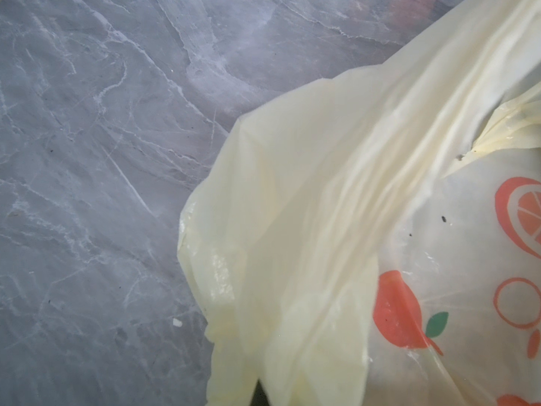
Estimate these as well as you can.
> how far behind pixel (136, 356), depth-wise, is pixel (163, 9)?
4.3 in
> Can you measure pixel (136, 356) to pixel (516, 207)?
11.0 in
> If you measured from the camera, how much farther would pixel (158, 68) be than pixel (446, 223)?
2.0 in
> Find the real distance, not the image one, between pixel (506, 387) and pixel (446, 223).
3.9 in
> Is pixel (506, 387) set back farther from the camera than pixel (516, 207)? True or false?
false
